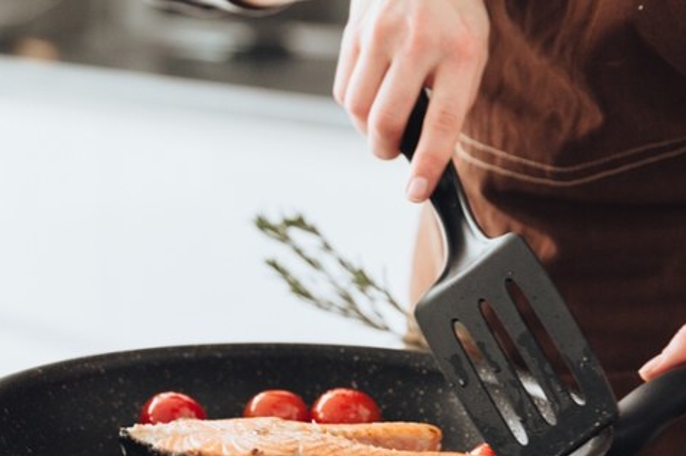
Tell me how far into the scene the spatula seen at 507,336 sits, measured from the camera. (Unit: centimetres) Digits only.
97.7
